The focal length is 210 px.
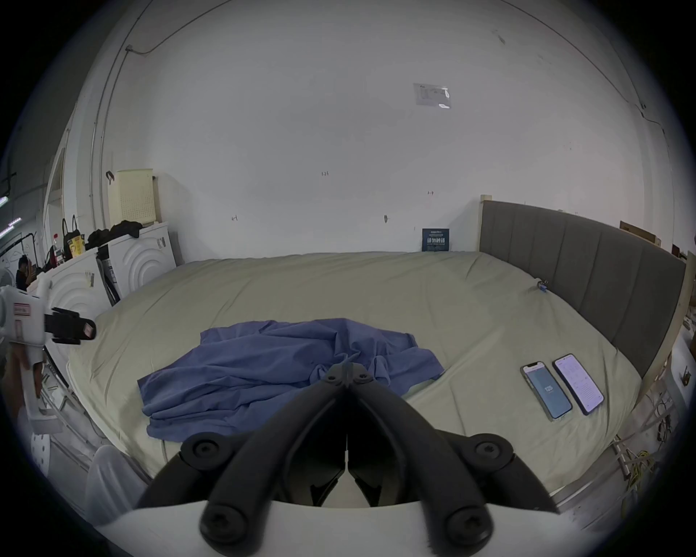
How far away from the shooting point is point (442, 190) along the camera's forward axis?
3.508 ft

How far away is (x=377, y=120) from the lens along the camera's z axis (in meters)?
0.95

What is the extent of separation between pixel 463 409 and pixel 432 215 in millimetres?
1102

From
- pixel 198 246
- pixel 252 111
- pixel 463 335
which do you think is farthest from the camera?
pixel 198 246

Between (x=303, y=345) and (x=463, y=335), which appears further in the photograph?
(x=463, y=335)

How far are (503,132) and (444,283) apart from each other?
47.25 inches

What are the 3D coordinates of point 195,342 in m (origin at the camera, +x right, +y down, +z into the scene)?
(-0.412, 0.171, 0.438)

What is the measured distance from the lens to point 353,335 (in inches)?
15.55

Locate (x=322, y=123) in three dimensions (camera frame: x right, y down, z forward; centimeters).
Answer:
(-15.0, -90.3, 97.1)

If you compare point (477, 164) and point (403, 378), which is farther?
point (477, 164)

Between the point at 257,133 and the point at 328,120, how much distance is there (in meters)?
0.46

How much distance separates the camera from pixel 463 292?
0.61 meters

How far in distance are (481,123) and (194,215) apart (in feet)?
6.83

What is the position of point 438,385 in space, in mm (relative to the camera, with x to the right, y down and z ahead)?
(164, 192, 317)

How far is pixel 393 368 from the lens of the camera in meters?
0.32

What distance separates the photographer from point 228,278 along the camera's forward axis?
0.86m

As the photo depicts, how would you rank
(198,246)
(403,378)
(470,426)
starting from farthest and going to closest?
(198,246), (403,378), (470,426)

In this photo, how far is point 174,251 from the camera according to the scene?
1343 mm

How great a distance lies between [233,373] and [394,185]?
115.4 centimetres

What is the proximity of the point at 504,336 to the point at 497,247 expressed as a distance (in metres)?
0.68

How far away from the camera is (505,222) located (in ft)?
2.57

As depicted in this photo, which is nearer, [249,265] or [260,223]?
[249,265]

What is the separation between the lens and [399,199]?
111.6cm
